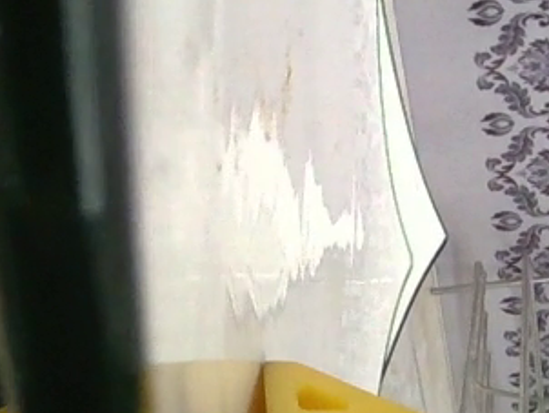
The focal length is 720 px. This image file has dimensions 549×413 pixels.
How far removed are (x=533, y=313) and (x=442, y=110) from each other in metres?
0.139

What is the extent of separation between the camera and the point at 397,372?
343mm

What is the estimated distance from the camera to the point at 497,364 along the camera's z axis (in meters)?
0.463

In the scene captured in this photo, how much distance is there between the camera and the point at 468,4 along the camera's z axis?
0.338m

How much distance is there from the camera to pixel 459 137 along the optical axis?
14.95 inches

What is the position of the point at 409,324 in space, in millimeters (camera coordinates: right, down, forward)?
(66, 58, 369)

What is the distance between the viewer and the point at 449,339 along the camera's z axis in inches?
17.50

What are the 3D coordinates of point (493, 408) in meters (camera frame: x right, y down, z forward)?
(0.138, 0.127, 0.484)

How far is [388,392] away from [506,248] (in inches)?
5.06

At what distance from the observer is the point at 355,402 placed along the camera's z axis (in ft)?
0.275

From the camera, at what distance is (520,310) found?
43.3 centimetres

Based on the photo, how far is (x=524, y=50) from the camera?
1.129 ft

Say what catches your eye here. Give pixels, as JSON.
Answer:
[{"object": "dark-rimmed plate", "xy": [40, 99]}]
